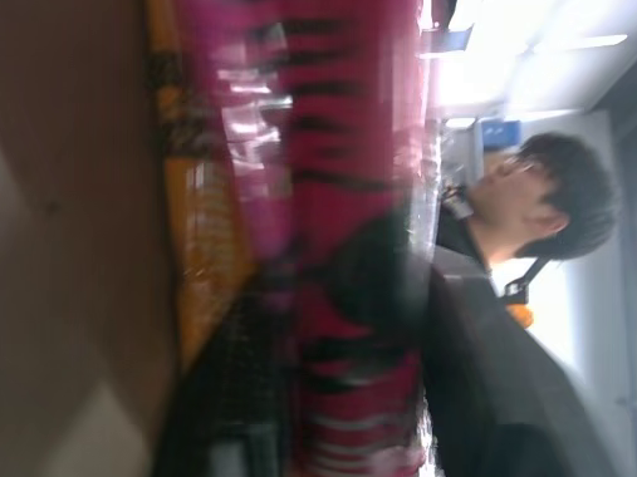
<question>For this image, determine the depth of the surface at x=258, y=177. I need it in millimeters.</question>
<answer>73 mm</answer>
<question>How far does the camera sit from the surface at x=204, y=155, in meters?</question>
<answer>0.098 m</answer>
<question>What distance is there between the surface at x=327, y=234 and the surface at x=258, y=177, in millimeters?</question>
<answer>13 mm</answer>
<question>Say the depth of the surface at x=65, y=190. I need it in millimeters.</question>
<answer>91 mm</answer>
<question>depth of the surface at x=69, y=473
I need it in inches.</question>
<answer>3.5 in</answer>
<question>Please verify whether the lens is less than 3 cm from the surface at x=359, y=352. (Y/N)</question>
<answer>N</answer>
